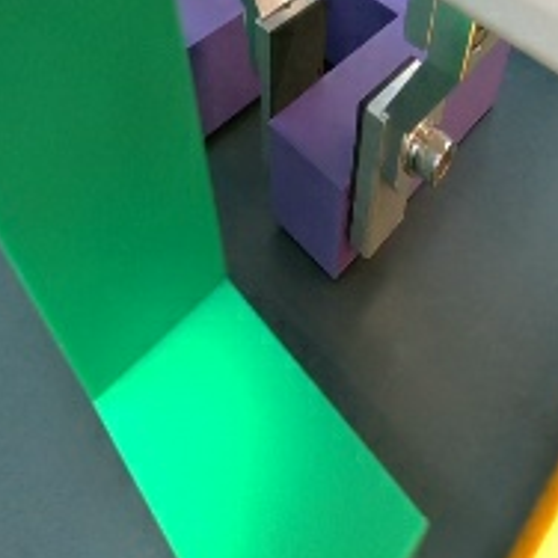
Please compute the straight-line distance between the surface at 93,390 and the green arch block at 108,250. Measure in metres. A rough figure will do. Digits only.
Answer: 0.02
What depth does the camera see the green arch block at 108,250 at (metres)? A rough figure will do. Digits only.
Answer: 0.07
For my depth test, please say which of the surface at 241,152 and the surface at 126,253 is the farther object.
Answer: surface at 241,152
